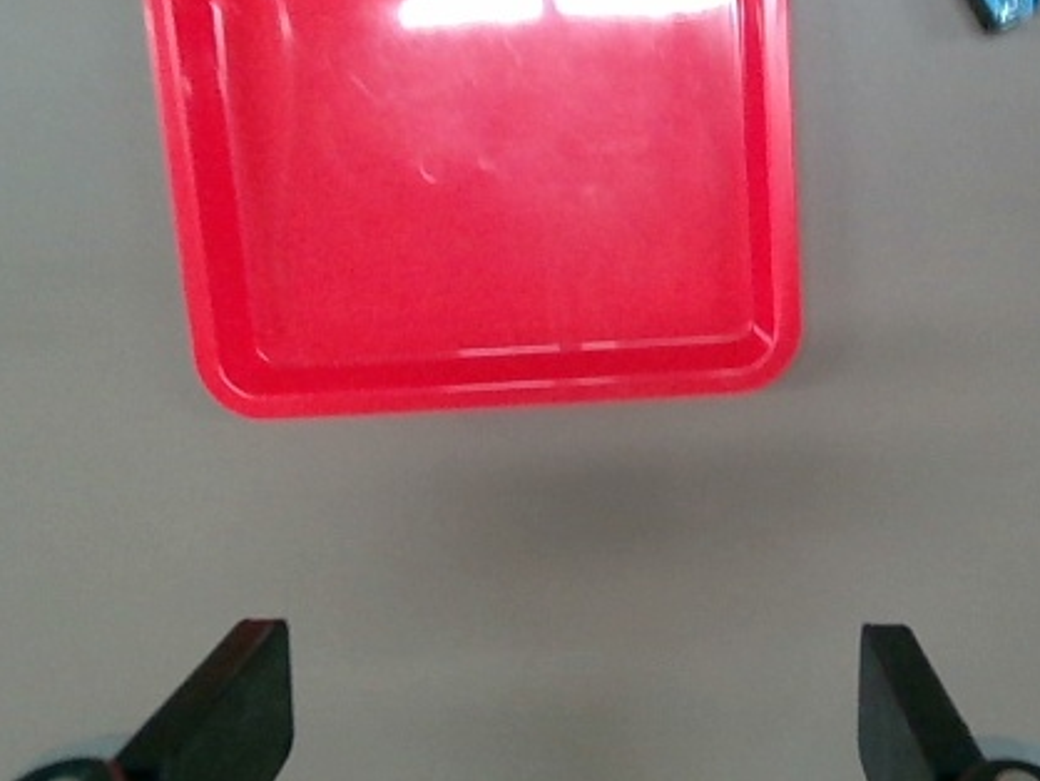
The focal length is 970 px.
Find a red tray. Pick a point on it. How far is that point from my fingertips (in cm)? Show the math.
Where the fingertips would meet: at (579, 643), depth ≈ 16.4 cm
Red tray: at (478, 138), depth ≈ 53.0 cm
Ahead = object depth - fingertip depth = 53.0 - 16.4 = 36.6 cm
Right of the fingertips ≈ -7.8 cm
Down from the fingertips ≈ -14.0 cm
Distance = sqrt(ahead^2 + right^2 + down^2) = sqrt(36.6^2 + (-7.8)^2 + (-14.0)^2) = 40.0 cm
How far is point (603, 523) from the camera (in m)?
0.56
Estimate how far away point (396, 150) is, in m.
0.53
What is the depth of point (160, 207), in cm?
54.1
